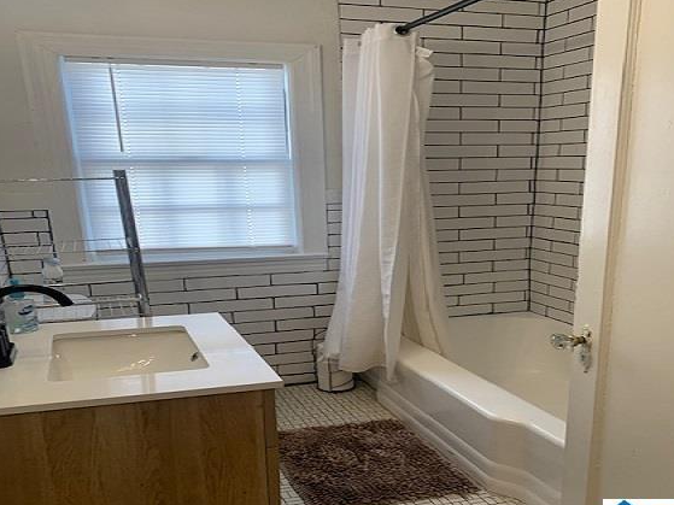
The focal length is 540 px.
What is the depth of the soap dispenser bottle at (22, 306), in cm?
167.4
